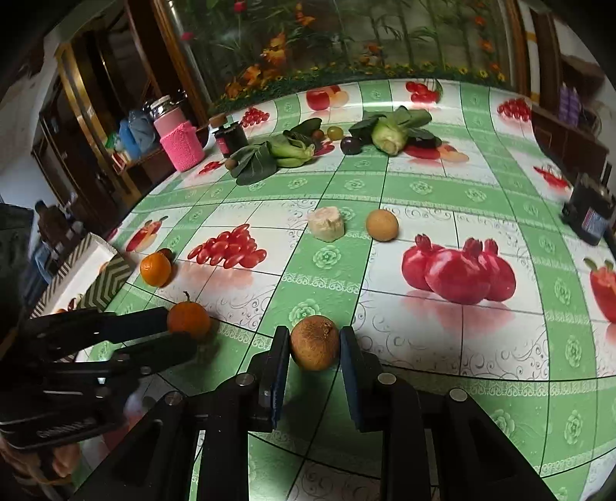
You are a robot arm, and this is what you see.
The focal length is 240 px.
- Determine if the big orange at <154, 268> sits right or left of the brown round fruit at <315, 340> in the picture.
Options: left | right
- left
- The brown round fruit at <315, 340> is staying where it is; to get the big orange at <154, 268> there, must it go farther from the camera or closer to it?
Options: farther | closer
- closer
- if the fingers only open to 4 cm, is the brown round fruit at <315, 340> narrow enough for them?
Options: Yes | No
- Yes
